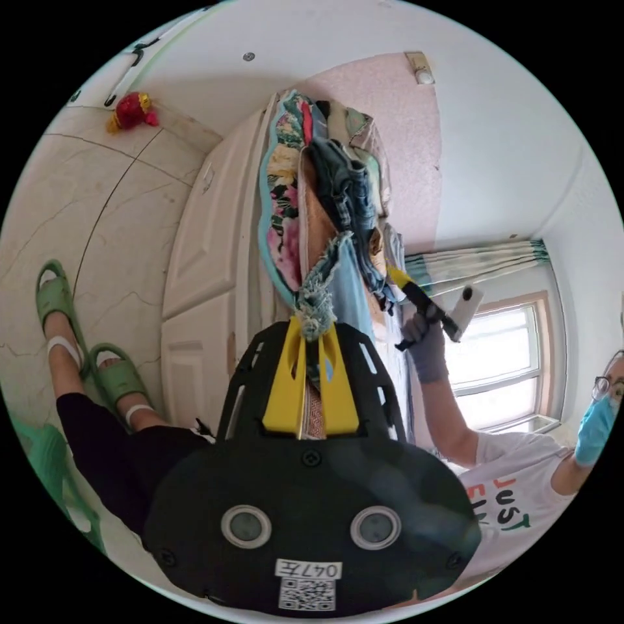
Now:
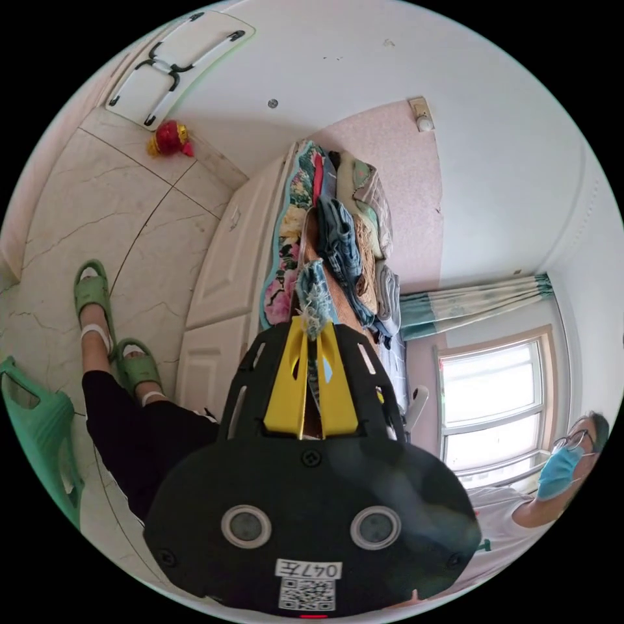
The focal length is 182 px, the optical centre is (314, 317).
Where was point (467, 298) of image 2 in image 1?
[464, 260]
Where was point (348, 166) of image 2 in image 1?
[340, 115]
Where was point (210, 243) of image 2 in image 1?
[182, 214]
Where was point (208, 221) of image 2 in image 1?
[178, 190]
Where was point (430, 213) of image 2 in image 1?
[428, 170]
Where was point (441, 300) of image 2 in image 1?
[437, 262]
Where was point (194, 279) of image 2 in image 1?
[166, 258]
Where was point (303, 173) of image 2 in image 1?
[290, 116]
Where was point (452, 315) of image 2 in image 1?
[448, 278]
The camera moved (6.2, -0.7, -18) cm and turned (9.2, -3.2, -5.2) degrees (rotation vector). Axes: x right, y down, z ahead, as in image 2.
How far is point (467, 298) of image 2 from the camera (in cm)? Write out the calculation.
Match in image 1: (464, 260)
Lens distortion: too large to triangulate
Depth ≈ 272.2 cm
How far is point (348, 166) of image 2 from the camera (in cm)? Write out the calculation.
Match in image 1: (340, 115)
Lens distortion: too large to triangulate
Depth ≈ 104.7 cm
